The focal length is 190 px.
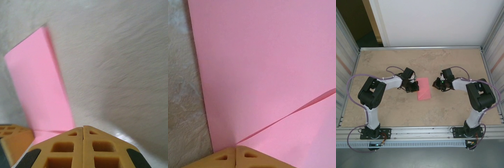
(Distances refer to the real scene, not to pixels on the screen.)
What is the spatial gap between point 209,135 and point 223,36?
43 millimetres

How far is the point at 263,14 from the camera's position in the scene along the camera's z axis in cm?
8.2

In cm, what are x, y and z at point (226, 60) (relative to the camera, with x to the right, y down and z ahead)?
(-1.0, -1.0, 7.6)

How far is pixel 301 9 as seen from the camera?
9.4 cm

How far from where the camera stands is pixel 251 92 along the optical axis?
3.52 inches

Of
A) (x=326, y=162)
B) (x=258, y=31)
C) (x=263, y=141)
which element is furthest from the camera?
(x=326, y=162)

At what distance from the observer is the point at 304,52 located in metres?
0.105

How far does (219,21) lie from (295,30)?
0.042 meters

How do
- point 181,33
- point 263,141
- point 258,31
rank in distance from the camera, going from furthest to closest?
point 263,141 → point 258,31 → point 181,33

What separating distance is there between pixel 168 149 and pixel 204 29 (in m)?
0.048

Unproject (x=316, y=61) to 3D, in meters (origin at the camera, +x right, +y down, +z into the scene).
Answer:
(0.037, -0.013, 0.114)

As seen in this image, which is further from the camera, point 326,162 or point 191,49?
point 326,162

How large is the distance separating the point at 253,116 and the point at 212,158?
1.12 inches

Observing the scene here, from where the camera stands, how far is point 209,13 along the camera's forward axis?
0.067 meters

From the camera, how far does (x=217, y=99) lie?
7.9 centimetres

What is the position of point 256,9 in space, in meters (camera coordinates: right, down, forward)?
(0.002, -0.031, 0.078)

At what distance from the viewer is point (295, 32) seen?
96mm

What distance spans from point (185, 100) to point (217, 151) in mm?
31

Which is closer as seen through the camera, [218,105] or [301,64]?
[218,105]

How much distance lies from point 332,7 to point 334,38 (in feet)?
0.060

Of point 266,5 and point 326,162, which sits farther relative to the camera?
point 326,162

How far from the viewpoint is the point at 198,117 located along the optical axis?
0.247ft

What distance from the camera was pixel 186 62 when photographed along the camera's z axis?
2.61 inches
